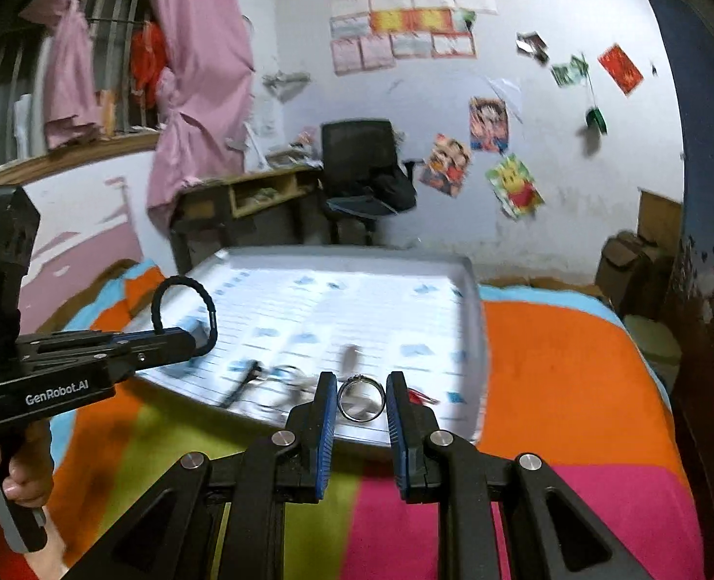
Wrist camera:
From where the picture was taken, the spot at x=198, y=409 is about 211 mm away.
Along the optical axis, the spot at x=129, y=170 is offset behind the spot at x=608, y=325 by 598 mm.
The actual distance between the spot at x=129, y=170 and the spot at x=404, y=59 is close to 1726 mm.
